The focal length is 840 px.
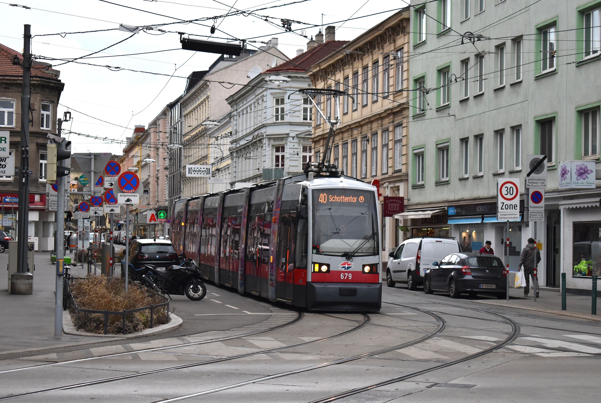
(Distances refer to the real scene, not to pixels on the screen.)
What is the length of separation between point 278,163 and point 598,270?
4495cm

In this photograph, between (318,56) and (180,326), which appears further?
(318,56)

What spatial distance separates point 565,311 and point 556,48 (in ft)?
41.0

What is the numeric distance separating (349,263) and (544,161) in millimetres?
8418

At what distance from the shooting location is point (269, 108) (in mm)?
68188

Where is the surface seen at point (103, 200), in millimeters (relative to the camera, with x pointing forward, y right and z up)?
(30953, -7286, 37)

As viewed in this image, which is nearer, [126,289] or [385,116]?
[126,289]

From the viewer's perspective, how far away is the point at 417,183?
42.0 meters

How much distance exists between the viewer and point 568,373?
34.2 ft

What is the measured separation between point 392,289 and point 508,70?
10183mm

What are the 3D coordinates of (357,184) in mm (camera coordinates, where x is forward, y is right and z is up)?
(19734, 1347, 398)

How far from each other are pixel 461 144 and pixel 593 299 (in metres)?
18.4

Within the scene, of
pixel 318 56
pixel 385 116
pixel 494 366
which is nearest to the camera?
pixel 494 366

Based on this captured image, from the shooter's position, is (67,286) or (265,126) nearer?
(67,286)

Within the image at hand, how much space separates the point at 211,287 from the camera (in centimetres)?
2975

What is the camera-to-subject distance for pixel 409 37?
4225cm

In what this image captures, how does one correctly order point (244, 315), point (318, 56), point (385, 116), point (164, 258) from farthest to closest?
point (318, 56) > point (385, 116) > point (164, 258) > point (244, 315)

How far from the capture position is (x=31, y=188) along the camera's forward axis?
61.4 metres

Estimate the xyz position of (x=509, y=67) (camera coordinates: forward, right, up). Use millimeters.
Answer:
(33188, 8298, 5317)

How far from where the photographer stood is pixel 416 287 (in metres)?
30.5

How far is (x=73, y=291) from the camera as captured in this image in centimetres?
1900

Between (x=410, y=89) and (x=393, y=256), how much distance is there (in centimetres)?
1092

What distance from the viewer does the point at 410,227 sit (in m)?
43.0
